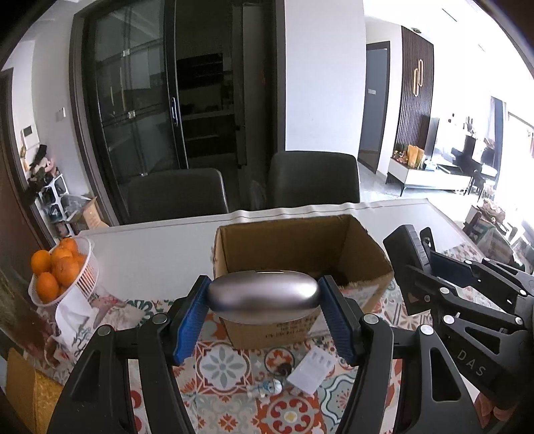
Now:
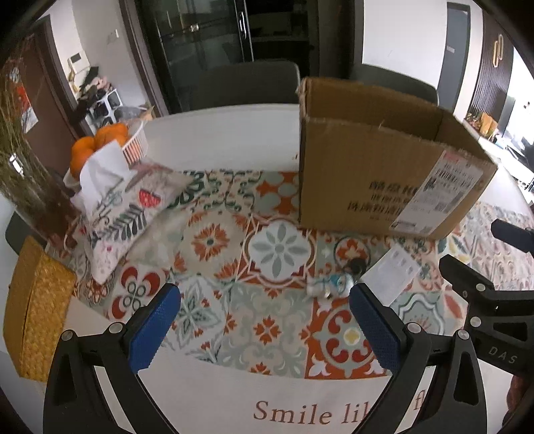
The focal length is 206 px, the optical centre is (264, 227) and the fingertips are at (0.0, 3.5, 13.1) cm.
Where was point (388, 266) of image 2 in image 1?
[308, 365]
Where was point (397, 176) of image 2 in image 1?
[296, 318]
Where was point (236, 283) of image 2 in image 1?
[197, 395]
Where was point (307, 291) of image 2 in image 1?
[248, 396]
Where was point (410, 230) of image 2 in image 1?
[324, 333]
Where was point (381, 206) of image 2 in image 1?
[291, 331]
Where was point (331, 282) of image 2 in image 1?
[263, 388]
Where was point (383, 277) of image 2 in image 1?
[305, 375]
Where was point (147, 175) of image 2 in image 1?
[108, 314]
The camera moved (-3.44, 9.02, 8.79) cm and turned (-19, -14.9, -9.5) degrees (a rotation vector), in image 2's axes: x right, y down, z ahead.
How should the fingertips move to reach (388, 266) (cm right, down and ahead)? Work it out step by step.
Same point in image 1: (308, 365)
Lens distortion: too large to triangulate
Depth: about 20.7 cm
Right of the camera: about 14.5 cm
Down from the camera: about 4.6 cm
From the fingertips = (right, down, depth) - fingertips = (14.5, 4.6, 20.7) - (0.0, 3.5, 13.1) = (14.5, 1.1, 7.6) cm
If I closed now, would that point be between the fingertips? no
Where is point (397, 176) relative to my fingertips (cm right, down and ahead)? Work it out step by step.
Same point in image 1: (296, 318)
Lens distortion: too large to triangulate
Depth: about 16.1 cm
Right of the camera: about 12.6 cm
Down from the camera: about -4.8 cm
From the fingertips = (right, down, depth) - fingertips = (12.6, -4.8, 16.1) - (0.0, 3.5, 13.1) = (12.6, -8.3, 3.0) cm
If I closed now, would that point be between the fingertips? no
